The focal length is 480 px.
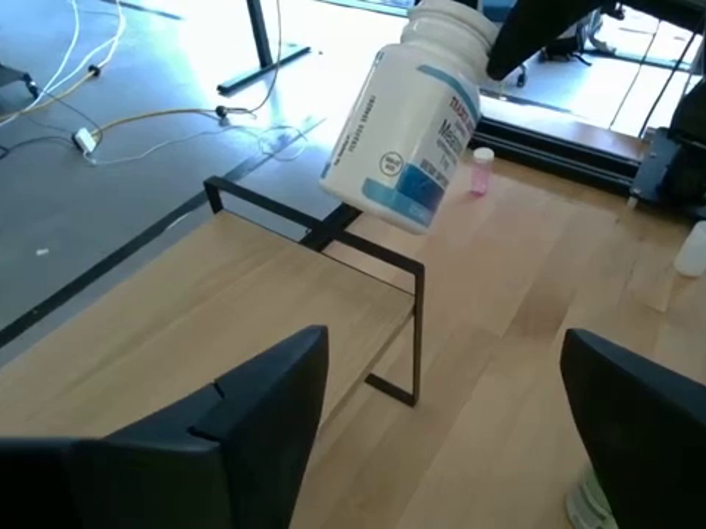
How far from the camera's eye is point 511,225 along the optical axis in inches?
24.48

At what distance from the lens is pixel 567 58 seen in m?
2.788

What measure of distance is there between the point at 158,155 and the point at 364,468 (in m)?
2.038

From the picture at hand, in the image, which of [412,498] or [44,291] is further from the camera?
[44,291]

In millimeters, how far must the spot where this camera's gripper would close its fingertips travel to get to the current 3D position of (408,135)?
100

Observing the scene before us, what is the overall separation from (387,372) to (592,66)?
2.906 metres

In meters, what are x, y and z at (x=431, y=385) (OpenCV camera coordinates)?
(0.077, 0.118, 0.457)

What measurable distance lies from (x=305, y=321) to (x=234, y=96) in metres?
2.376

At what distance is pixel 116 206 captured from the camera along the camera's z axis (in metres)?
1.897

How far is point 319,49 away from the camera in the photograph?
290.4cm

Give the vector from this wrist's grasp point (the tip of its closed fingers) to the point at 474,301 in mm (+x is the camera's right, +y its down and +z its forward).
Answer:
(116, 22, 422)

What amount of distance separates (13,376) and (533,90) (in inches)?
105.48

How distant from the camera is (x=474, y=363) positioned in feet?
1.546

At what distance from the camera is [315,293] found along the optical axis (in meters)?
0.346

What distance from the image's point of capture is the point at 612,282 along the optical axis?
53.5 cm

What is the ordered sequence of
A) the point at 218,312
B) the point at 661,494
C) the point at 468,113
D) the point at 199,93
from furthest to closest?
the point at 199,93, the point at 218,312, the point at 468,113, the point at 661,494

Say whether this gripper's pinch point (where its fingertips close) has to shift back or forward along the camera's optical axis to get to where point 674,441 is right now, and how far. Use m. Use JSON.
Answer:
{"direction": "back", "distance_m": 0.044}

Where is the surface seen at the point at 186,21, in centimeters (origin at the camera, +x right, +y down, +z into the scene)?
(-109.1, -160.8, 327.1)

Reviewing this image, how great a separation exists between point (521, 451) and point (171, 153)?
6.820 ft

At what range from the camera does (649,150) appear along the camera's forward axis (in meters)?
0.639

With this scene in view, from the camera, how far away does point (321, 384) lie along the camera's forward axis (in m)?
0.100

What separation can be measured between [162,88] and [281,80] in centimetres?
60.6

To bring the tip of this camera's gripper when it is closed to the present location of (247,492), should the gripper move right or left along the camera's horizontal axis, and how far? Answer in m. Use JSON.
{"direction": "left", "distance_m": 0.036}

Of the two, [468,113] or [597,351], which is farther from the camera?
[468,113]

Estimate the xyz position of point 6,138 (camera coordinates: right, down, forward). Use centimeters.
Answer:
(-155.6, -56.9, 232.0)

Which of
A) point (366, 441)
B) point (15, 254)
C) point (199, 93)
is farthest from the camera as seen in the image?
point (199, 93)

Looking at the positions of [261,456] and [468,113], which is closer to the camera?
[261,456]
